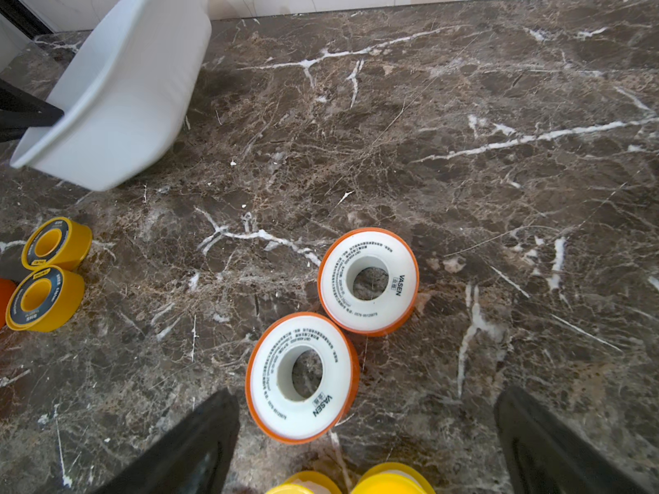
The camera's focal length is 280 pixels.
Which way along the image's horizontal axis does the white-faced spool at column 369, row 248 need to go to meet the yellow spool at column 59, row 244? Reply with left or right. left
Do you think the white-faced spool at column 369, row 248 is narrow enough for the gripper fingers if they open to 3.1 cm? no
